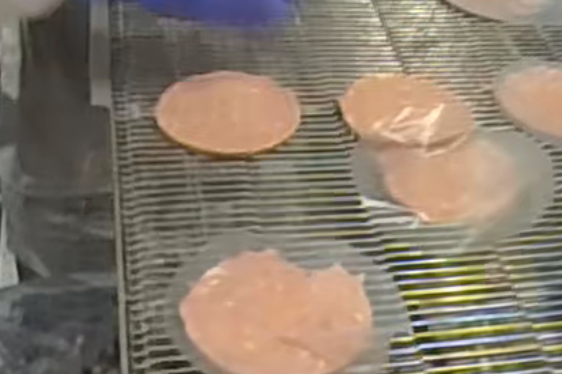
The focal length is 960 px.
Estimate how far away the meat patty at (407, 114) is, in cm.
63.6
